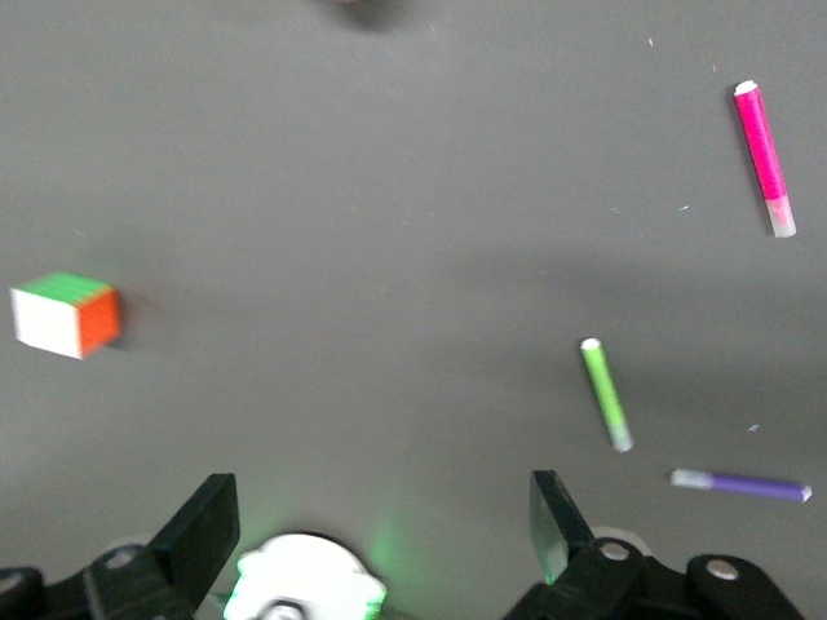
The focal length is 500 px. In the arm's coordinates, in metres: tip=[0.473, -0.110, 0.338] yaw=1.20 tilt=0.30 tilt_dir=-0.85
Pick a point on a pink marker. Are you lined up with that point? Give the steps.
Pink marker: at (747, 93)
Spot straight below the gripper: (454, 260)
Offset right in the image ≈ 0.227 m
Offset up in the image ≈ 0.139 m
Image right, in the arm's axes = (cos(yaw), sin(yaw)) = (cos(1.20), sin(1.20)) = (0.362, 0.932)
Image up, in the arm's axes = (-sin(yaw), cos(yaw)) = (-0.932, 0.362)
Move = offset right × image right + offset up × image up = 0.227 × (0.362, 0.932) + 0.139 × (-0.932, 0.362) = (-0.047, 0.262) m
Goal = tip + move = (0.473, -0.110) + (-0.047, 0.262) = (0.426, 0.152) m
Distance to move = √((-0.047)² + 0.262²) = 0.266 m
Lined up (within 0.02 m)? 0.266 ≥ 0.02, so no
